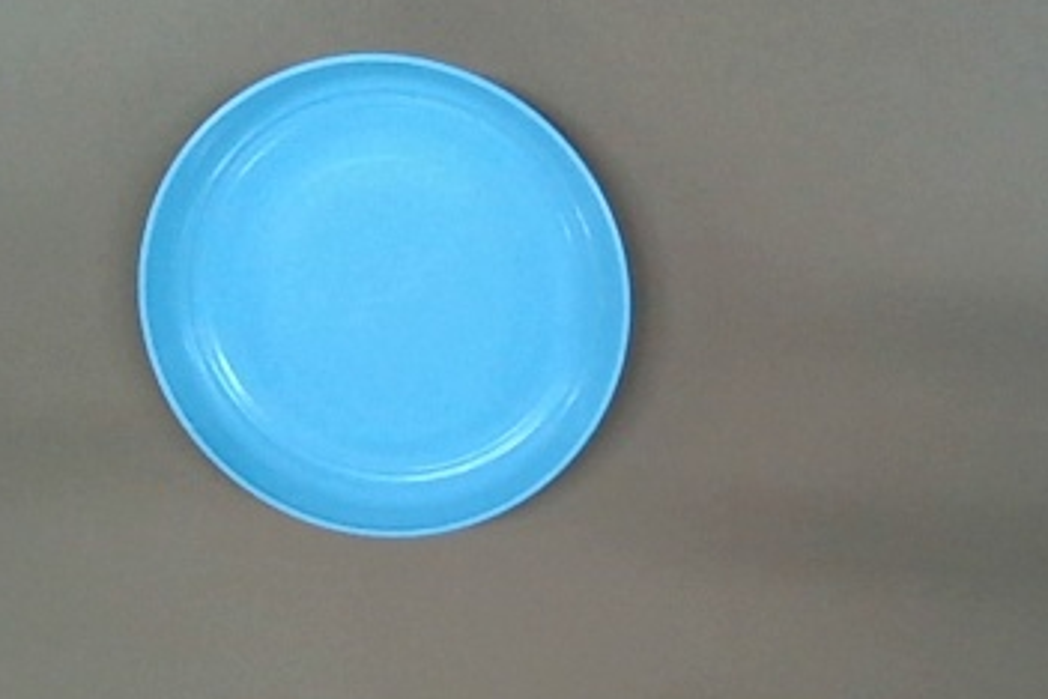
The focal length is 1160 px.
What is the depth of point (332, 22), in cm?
45.8
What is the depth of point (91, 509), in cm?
52.3
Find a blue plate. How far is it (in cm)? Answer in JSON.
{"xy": [383, 261], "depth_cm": 47.9}
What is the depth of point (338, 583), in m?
0.529
